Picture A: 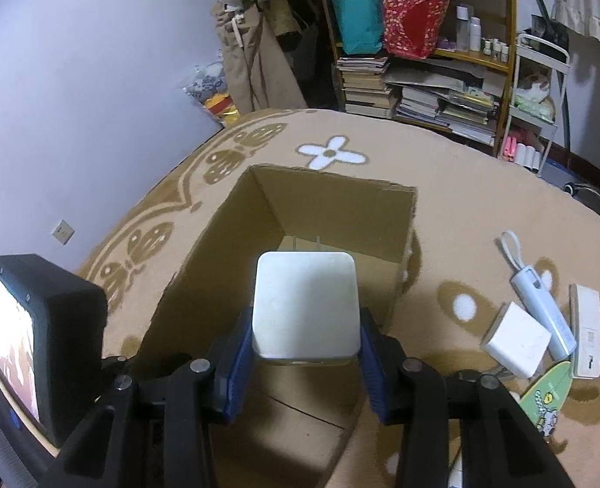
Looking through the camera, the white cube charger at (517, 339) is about 16.9 centimeters away.
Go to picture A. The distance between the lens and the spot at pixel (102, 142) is 85.1 centimeters.
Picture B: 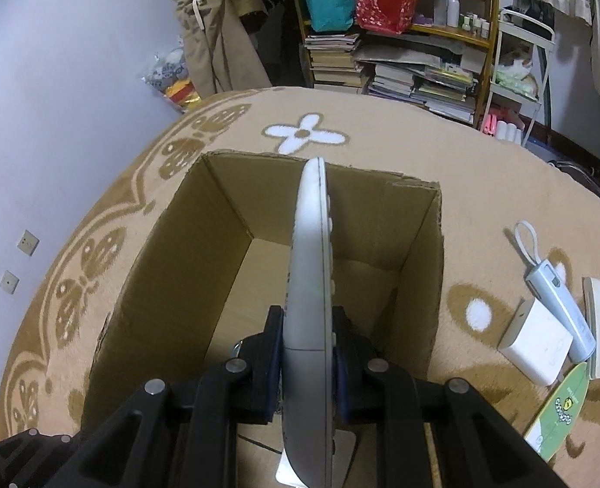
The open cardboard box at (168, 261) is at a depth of 14.6 centimeters.
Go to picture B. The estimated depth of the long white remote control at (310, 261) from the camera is 10.1 centimeters.
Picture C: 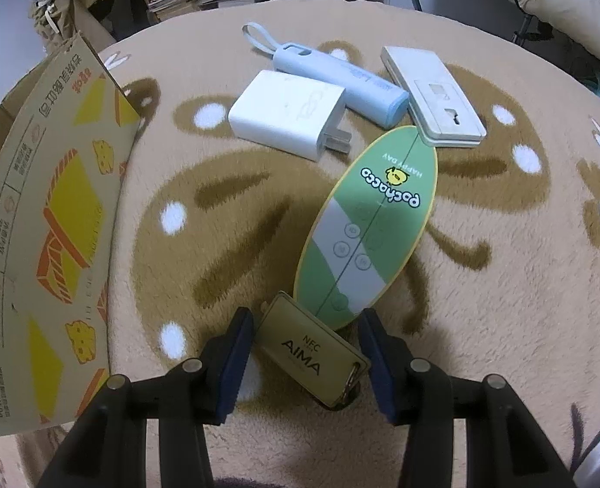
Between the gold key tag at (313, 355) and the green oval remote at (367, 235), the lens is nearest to the gold key tag.
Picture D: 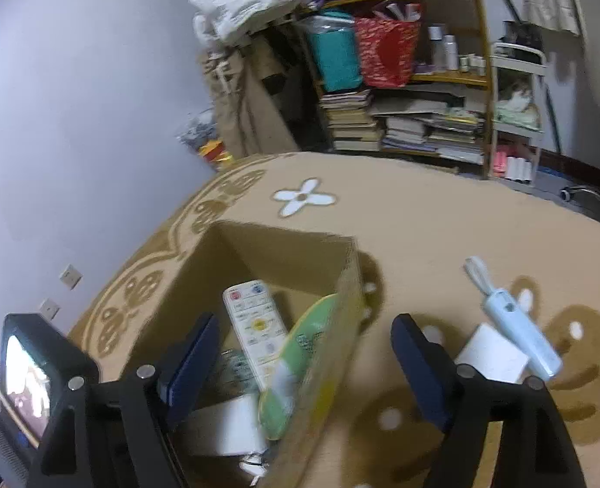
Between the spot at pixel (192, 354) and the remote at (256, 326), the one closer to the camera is the spot at pixel (192, 354).
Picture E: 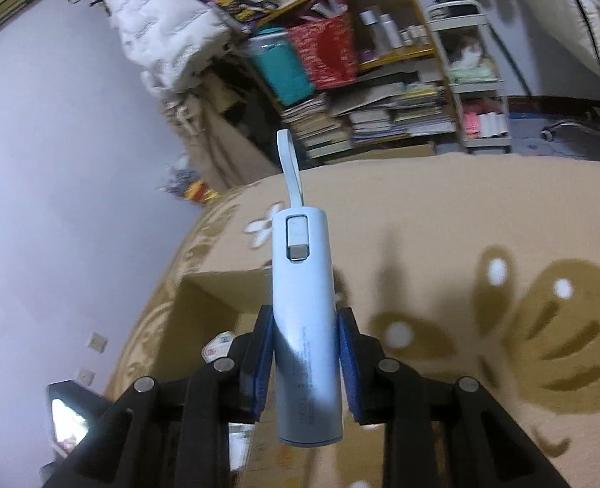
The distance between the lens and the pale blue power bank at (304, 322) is 10.7 centimeters.
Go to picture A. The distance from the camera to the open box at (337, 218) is 23.9 centimeters.
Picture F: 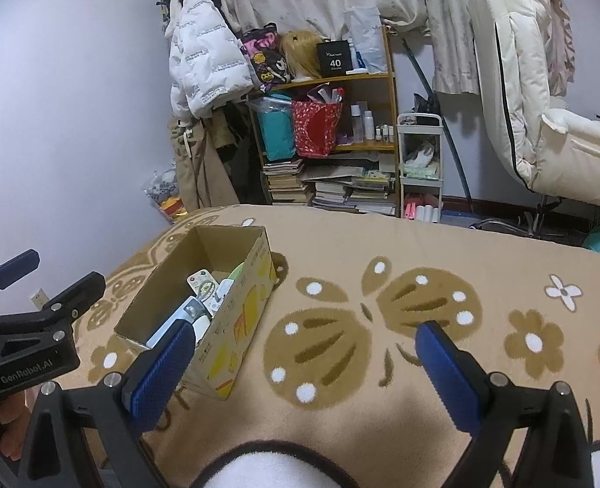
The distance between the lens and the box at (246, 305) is 35.6 centimeters.
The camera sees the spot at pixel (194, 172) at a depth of 129.0 centimeters.
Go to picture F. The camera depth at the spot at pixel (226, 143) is 130.1 centimeters.
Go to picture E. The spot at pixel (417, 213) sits 30.8 centimeters from the camera.
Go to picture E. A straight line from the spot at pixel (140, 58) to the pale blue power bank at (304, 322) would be 98.3 centimeters long.
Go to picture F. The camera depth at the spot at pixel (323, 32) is 99.1 centimeters.
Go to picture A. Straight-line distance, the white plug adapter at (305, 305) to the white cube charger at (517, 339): 21.1 centimeters.
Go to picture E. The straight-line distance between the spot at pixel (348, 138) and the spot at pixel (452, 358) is 101.3 centimeters.
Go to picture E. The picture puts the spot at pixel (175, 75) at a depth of 63.2 centimeters.
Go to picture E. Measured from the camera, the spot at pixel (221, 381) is 6.9 centimeters away.
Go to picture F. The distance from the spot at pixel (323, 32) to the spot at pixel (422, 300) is 126.4 centimeters.
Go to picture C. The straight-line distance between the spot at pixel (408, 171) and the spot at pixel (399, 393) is 12.5 centimeters.
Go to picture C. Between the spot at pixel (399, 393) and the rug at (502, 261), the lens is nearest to the spot at pixel (399, 393).
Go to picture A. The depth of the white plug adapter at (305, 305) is 10.8 centimeters.
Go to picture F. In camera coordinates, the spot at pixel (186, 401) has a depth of 29.7 centimeters.
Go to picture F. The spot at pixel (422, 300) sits 37.5 centimeters from the camera.
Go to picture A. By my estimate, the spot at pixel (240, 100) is 103.4 centimeters from the camera.
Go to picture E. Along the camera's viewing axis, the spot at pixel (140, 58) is 61.3 centimeters out.
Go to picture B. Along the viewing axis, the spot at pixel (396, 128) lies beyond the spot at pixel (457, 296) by 11.7 centimeters.
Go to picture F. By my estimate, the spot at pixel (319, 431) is 24.9 centimeters from the camera.
